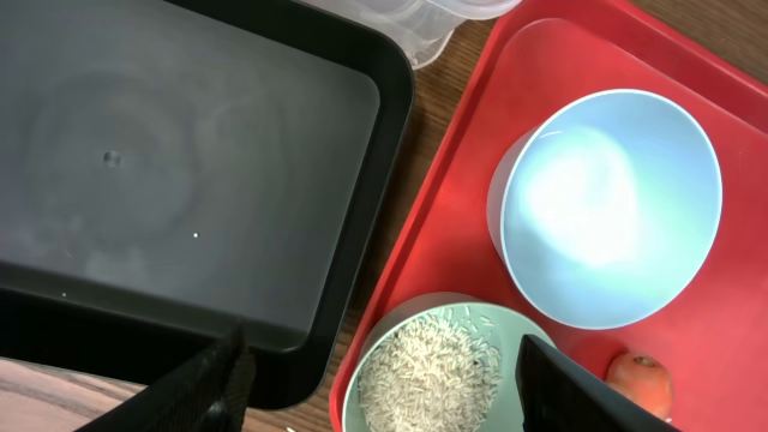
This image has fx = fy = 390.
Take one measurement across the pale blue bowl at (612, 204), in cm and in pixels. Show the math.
True size: about 11.4 cm
Opposite edges: (534, 133), (686, 285)
Apparent size = sqrt((686 - 534)^2 + (285 - 133)^2) = 215 px
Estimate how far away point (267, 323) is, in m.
0.227
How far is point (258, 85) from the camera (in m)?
0.205
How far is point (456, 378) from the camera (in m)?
0.238
